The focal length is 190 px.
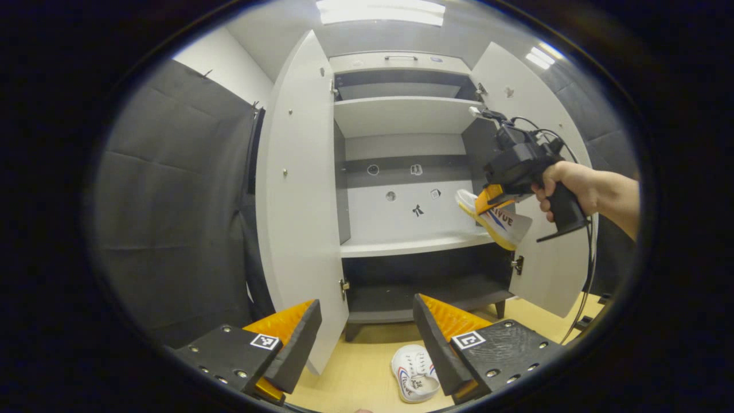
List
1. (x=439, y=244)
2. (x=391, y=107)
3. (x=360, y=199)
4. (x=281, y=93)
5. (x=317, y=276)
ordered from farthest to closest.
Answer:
(x=360, y=199) > (x=391, y=107) > (x=439, y=244) > (x=317, y=276) > (x=281, y=93)

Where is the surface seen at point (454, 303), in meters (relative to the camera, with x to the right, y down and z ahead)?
(0.223, 0.270, 0.366)

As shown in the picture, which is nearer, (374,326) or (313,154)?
(313,154)

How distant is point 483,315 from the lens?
15.47 inches

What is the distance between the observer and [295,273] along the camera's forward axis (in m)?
0.198

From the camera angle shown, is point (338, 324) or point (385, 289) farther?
point (385, 289)

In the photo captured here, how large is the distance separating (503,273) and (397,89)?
859 millimetres

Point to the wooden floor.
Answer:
(356, 367)

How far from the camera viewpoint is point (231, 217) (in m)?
0.743

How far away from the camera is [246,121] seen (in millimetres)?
849

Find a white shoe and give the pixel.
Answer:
(494, 218)

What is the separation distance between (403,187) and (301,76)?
1.737ft

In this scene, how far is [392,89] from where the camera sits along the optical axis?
614 millimetres

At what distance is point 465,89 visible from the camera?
506mm

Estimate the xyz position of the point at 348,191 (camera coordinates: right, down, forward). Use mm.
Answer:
(-62, -71, 675)

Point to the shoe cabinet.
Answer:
(401, 172)

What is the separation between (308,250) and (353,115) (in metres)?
0.526

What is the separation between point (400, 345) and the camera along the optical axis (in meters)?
0.342

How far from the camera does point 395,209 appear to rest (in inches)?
25.96

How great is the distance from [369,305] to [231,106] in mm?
1567
